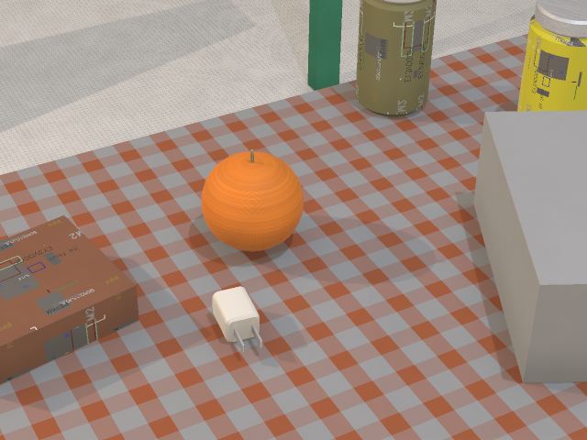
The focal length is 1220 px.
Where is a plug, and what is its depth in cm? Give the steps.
Position in the image: (237, 315)
Endpoints: (221, 328), (256, 310)
Span in pixels = √((256 − 221)² + (328 − 310)²) = 39 px
Actual span ≈ 2.7 cm
Depth = focal length × actual span / span in pixels = 1220 × 2.7 / 39 = 84.5 cm
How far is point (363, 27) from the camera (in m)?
1.043
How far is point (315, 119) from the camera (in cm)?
107.6
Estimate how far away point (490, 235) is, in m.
0.914
